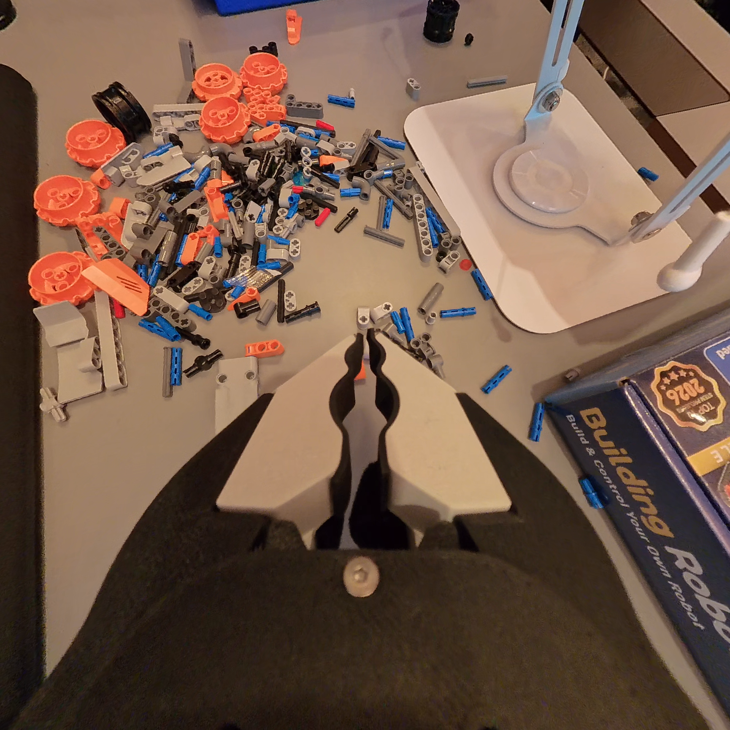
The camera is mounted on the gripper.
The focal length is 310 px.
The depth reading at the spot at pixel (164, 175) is 22.6 cm.
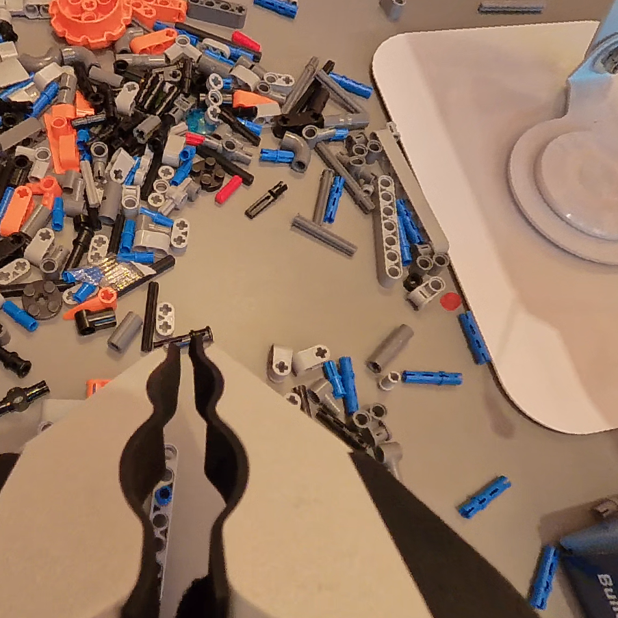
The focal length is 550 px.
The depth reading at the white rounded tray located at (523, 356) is 26.2 cm.
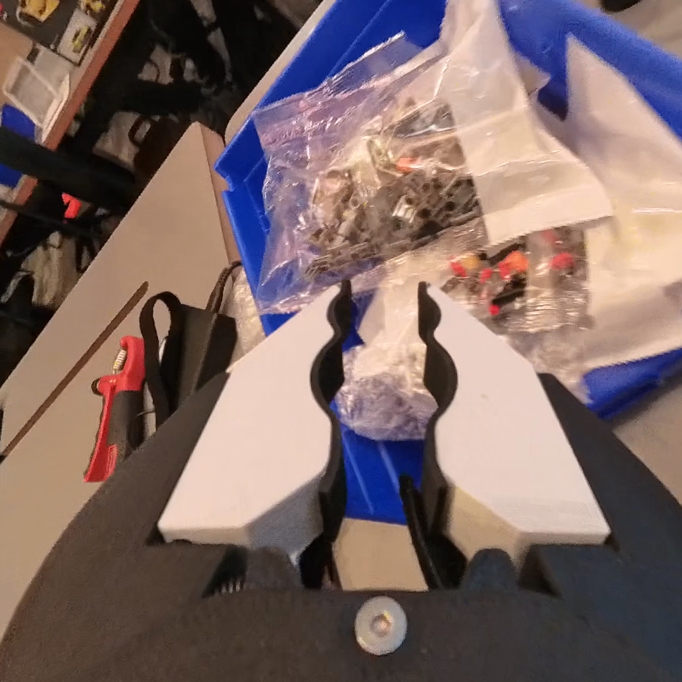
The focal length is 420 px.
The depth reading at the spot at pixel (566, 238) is 18.2 cm.
